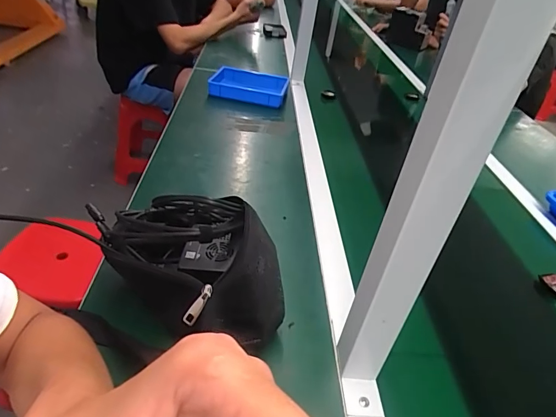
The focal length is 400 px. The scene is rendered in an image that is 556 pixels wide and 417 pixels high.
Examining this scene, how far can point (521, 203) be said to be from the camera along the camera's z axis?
81.3 cm

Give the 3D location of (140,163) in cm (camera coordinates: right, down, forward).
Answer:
(-59.5, -19.4, 172.1)

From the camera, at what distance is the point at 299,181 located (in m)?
0.739

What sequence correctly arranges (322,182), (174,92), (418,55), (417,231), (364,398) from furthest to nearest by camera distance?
(418,55)
(174,92)
(322,182)
(364,398)
(417,231)

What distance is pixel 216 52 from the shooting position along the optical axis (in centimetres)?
135.8

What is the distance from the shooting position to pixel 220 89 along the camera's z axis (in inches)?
39.82

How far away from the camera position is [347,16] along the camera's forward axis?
2.182 m

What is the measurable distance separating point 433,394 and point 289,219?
319 mm

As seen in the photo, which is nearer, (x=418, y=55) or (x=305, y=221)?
(x=305, y=221)

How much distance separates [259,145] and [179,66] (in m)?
0.779

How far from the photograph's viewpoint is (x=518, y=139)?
43.78 inches

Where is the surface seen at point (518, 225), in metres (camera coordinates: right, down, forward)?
(0.483, 0.034, 0.797)

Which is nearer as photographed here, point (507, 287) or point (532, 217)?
point (507, 287)

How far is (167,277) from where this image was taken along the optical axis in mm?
404

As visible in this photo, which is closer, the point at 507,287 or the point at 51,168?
the point at 507,287

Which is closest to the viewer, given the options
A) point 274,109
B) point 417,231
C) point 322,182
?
point 417,231

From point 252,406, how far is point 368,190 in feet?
2.354

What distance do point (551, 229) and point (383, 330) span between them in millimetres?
561

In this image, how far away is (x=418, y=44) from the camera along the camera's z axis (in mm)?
1712

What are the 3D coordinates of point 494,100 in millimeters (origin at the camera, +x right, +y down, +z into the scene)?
(135, -67, 248)

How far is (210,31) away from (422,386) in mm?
1355

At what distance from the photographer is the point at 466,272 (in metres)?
0.674

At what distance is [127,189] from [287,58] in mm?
902
